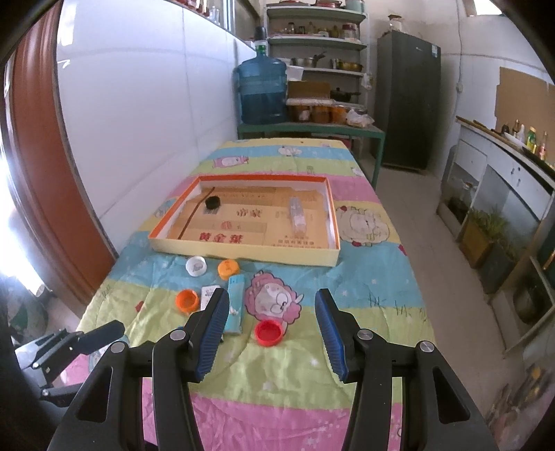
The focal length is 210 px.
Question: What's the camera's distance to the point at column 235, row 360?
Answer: Roughly 8 in.

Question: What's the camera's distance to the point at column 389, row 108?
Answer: Roughly 59 in.

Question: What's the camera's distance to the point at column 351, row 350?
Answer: Roughly 3 in.

